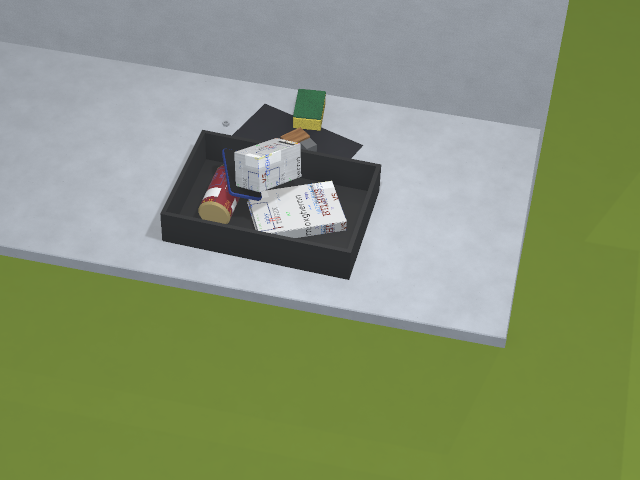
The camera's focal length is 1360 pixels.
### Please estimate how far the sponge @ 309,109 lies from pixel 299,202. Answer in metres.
0.28 meters.

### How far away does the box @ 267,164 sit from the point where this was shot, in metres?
2.64 meters.

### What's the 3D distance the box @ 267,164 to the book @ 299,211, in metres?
0.13 meters.

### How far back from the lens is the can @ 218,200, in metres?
2.68 meters.

